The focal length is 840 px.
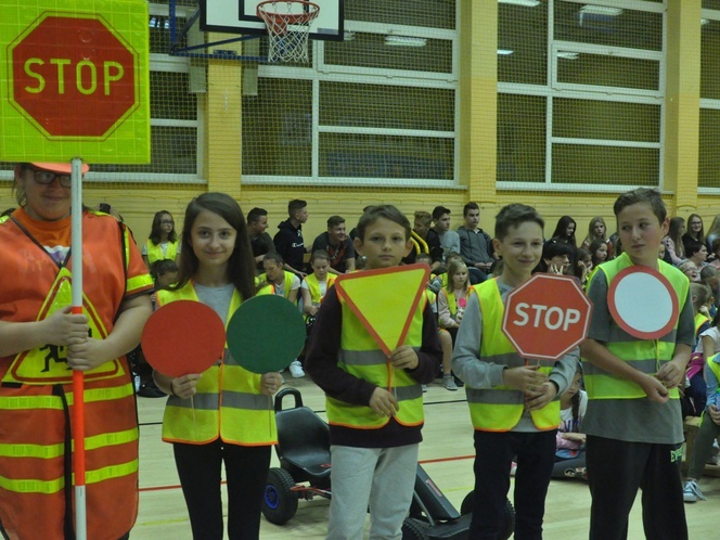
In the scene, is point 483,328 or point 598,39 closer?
point 483,328

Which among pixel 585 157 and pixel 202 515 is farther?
pixel 585 157

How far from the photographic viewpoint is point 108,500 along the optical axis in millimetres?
2373

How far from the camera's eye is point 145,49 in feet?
7.73

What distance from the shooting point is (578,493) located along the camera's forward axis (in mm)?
4769

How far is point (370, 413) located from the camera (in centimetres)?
282

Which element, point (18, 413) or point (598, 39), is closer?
point (18, 413)

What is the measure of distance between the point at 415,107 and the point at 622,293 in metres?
9.36

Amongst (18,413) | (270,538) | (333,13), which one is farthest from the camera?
(333,13)

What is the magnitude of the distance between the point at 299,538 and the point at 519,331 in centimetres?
177

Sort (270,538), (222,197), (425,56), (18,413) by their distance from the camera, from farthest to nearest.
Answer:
(425,56), (270,538), (222,197), (18,413)

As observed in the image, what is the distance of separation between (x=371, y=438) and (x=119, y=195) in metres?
7.94

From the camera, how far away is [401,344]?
285cm

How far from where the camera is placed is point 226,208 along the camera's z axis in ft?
8.86

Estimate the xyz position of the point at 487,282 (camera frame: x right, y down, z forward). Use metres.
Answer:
(0.47, 0.05, 3.08)

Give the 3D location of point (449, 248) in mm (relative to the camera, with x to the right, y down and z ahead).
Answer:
(1090, -258, 10240)

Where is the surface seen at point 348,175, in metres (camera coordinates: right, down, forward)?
(-0.16, -1.30, 11.49)

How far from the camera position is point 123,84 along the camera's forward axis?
2.31m

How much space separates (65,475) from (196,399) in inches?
18.8

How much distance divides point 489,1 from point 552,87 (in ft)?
5.67

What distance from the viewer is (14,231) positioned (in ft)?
7.59

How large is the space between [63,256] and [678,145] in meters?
12.4

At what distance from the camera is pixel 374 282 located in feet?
9.38
